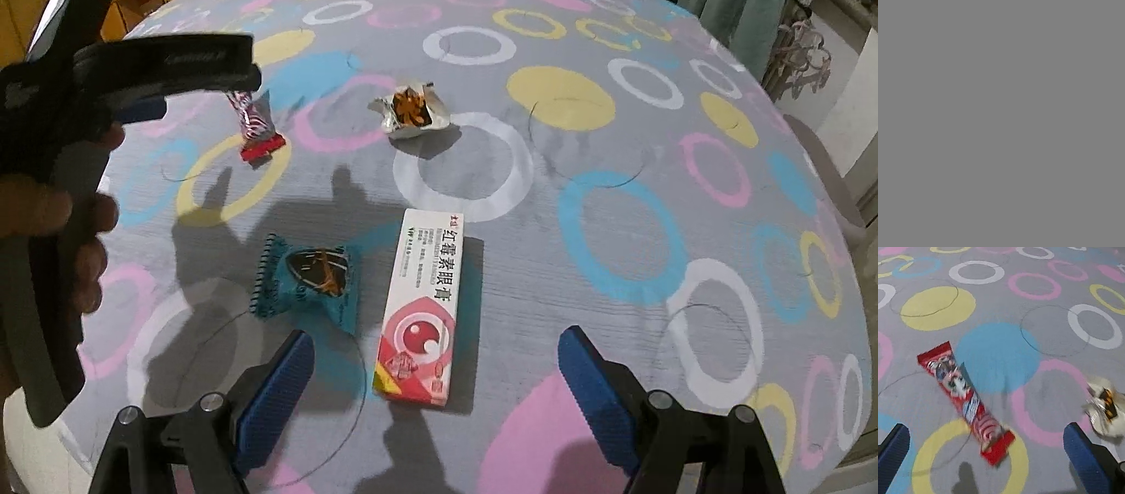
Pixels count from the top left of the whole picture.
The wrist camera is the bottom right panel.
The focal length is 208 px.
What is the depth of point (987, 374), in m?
0.226
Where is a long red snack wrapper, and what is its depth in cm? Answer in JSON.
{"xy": [964, 404], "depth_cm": 17.6}
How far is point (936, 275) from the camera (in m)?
0.352
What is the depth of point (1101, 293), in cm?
37.0
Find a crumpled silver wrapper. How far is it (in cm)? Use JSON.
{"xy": [1108, 407], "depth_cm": 18.6}
